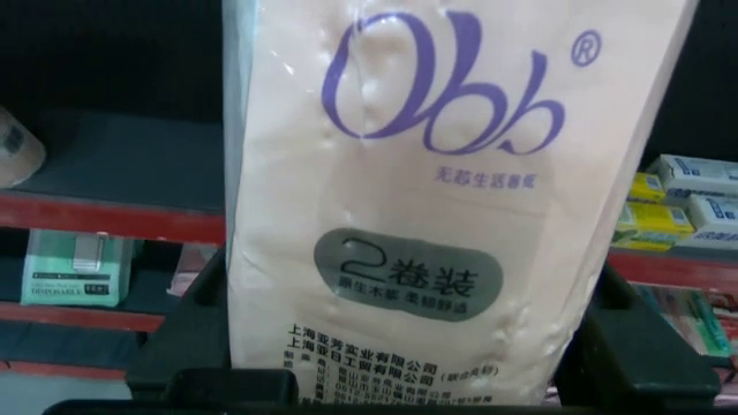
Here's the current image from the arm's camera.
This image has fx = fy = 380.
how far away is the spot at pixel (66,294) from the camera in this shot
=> 72.9 cm.
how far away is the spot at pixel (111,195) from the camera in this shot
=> 42.8 cm.
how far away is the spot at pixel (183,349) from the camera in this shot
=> 7.4 cm.
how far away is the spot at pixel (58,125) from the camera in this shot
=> 47.5 cm.
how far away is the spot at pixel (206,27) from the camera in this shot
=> 41.9 cm.
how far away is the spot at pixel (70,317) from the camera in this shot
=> 74.2 cm.
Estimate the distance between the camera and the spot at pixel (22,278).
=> 77.0 cm.
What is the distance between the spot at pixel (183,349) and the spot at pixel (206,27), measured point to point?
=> 43.9 cm.
